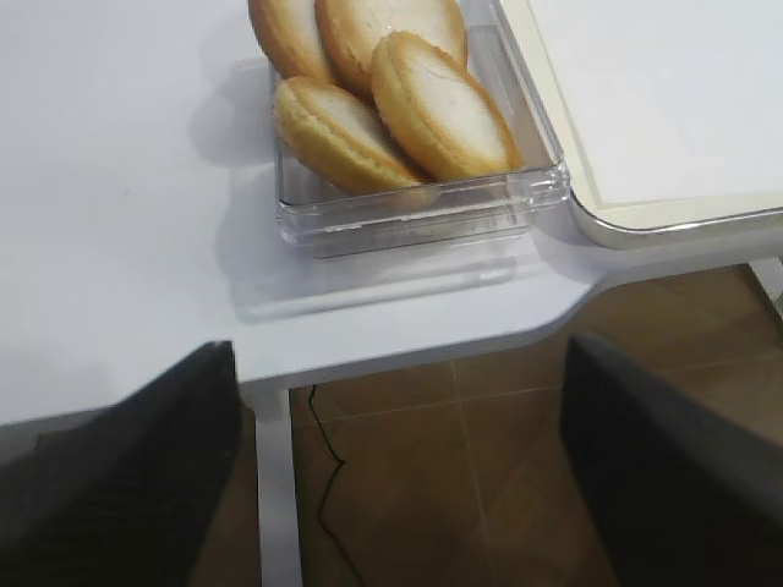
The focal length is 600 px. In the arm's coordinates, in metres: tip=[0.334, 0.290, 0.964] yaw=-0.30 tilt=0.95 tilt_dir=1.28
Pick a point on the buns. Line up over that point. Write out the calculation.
Buns: pixel (398, 104)
Where the gripper would land: (399, 529)
Offset right in the image ≈ 0.002 m
Offset up in the image ≈ 0.172 m
Image right, in the arm's axes = (cos(yaw), sin(yaw)) = (cos(-0.30), sin(-0.30)) = (0.955, -0.296)
Image up, in the arm's axes = (-sin(yaw), cos(yaw)) = (0.296, 0.955)
Move = offset right · image right + offset up · image up = 0.002 · (0.955, -0.296) + 0.172 · (0.296, 0.955) = (0.053, 0.164) m
New position = tip + move = (0.334, 0.290) + (0.053, 0.164) = (0.387, 0.454) m
Length of the move = √(0.053² + 0.164²) = 0.172 m
Lined up before moving (within 0.02 m)? 0.172 ≥ 0.02, so no
